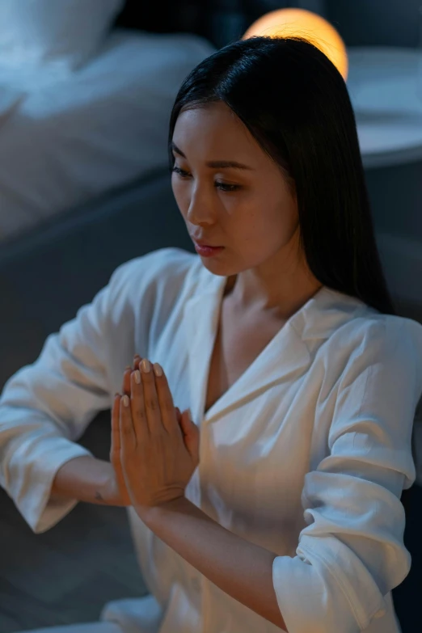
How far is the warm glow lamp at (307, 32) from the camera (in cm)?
285.4
